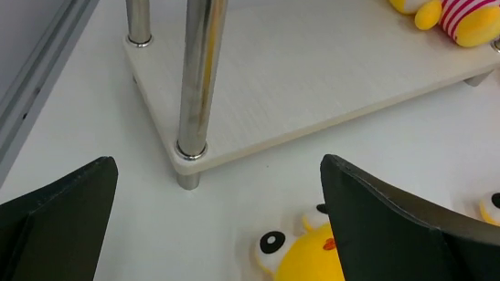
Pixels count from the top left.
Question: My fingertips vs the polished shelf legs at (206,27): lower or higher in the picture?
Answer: Lower.

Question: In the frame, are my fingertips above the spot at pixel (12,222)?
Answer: Yes.

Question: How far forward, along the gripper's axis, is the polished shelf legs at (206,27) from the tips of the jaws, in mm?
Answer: About 97 mm.

